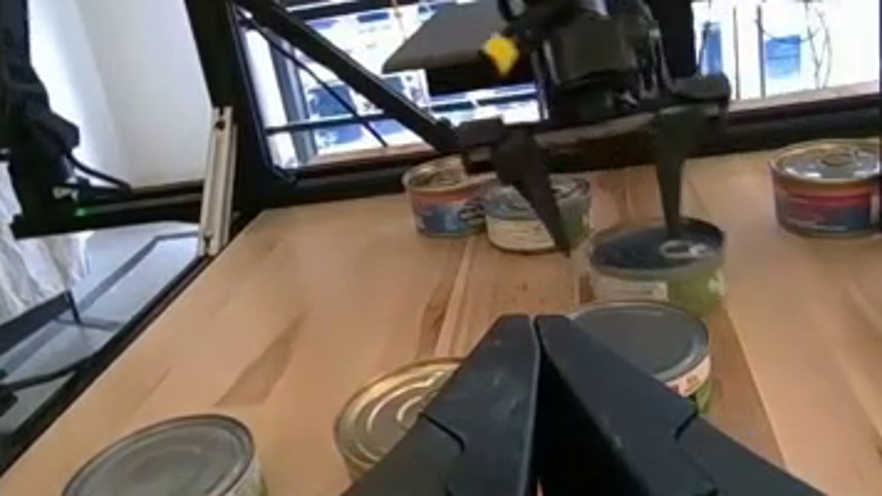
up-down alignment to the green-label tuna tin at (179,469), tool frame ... 6.7 inches down.
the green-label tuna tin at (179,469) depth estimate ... 13.6 inches.
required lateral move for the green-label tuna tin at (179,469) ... Left.
